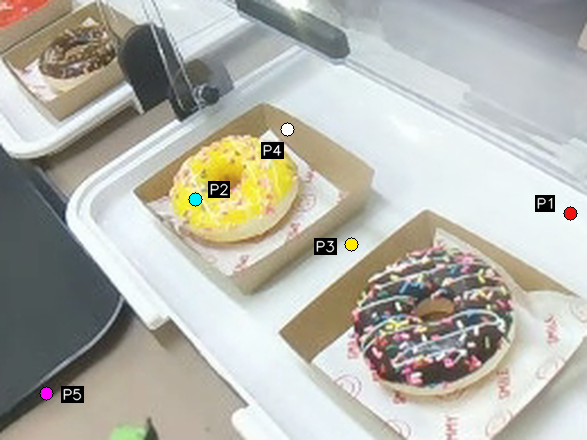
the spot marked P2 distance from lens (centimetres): 57
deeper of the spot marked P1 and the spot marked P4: spot marked P4
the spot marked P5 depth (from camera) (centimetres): 55
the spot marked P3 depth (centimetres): 55
